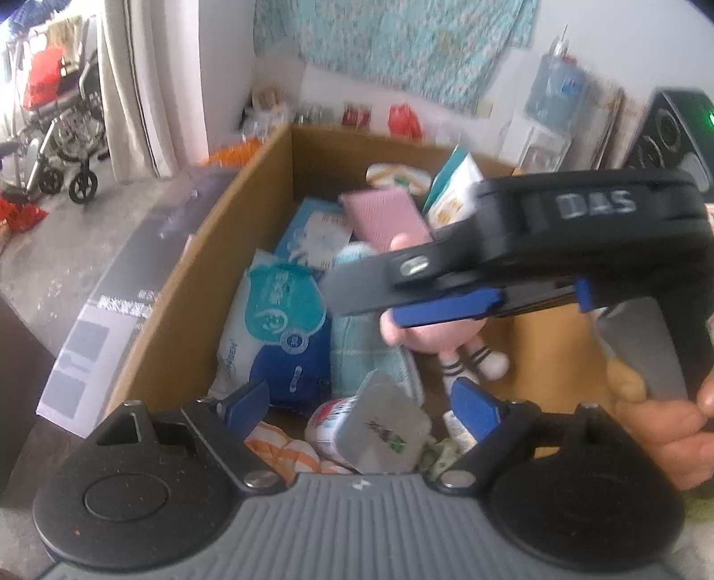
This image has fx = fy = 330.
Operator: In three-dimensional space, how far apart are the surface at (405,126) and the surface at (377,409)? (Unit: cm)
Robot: 162.6 cm or so.
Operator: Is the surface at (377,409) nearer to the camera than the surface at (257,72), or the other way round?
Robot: The nearer one is the surface at (377,409).
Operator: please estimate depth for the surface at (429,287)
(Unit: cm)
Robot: Close to 10.4 cm.
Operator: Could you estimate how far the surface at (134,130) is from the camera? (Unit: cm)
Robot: The camera is 102.0 cm from the surface at (134,130).
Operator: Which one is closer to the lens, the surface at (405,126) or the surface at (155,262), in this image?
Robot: The closer one is the surface at (155,262).
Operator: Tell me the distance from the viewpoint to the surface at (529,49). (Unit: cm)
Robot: 117.0 cm, roughly.
